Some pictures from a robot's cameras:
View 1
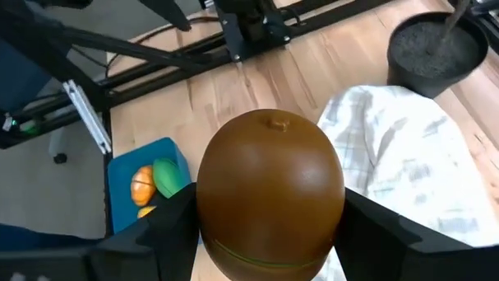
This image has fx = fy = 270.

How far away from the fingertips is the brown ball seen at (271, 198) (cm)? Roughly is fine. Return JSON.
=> {"answer_cm": 4}
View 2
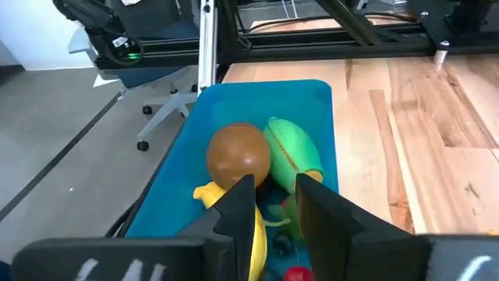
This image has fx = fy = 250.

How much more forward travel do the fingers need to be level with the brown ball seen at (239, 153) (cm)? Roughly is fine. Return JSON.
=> {"answer_cm": 8}
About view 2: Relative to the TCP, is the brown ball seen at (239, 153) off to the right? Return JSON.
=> {"answer": false}
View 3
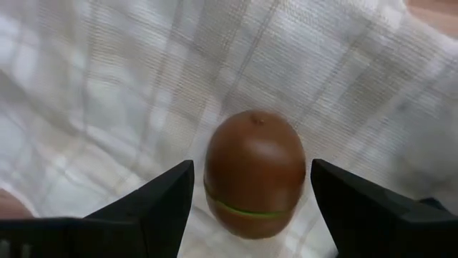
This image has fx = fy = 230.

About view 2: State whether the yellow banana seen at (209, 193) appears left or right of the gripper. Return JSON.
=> {"answer": "left"}
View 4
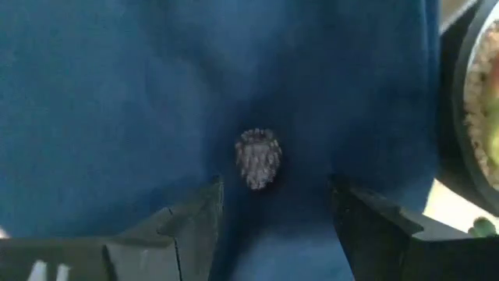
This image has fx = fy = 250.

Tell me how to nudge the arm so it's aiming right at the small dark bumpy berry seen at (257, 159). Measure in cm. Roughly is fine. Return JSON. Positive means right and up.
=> {"right_cm": -1, "up_cm": 1}
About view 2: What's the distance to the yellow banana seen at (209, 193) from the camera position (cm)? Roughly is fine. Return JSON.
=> {"answer_cm": 21}
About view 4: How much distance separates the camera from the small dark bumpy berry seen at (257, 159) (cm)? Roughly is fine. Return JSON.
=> {"answer_cm": 11}
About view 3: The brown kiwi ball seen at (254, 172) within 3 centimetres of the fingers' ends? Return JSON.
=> {"answer": true}
